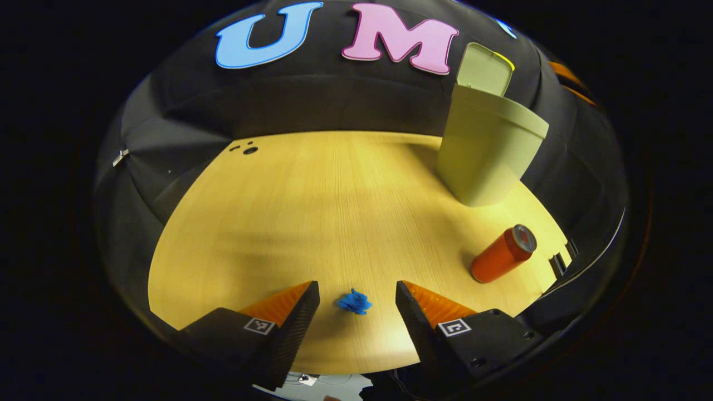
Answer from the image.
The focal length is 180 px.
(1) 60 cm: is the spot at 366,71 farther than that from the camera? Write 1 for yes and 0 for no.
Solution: 0
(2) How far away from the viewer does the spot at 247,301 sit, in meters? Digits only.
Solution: 0.171
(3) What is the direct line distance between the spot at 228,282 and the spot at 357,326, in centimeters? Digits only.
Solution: 19.1
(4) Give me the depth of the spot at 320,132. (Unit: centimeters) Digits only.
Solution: 55.3
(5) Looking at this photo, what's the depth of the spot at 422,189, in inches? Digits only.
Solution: 14.4
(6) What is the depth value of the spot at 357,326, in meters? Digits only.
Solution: 0.169
